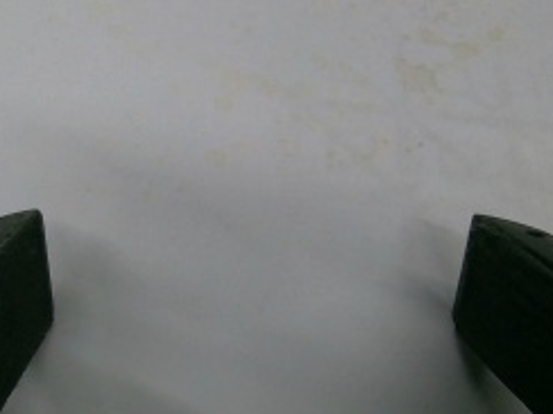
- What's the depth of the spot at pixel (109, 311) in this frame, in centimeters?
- That's 10 centimeters.
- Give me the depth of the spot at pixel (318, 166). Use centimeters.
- It's 12 centimeters away.
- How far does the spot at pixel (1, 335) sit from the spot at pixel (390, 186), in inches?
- It's about 4 inches.
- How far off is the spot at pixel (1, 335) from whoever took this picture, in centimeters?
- It's 6 centimeters away.
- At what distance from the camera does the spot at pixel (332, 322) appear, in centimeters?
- Around 10 centimeters.
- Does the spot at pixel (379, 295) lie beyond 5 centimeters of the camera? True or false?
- True.
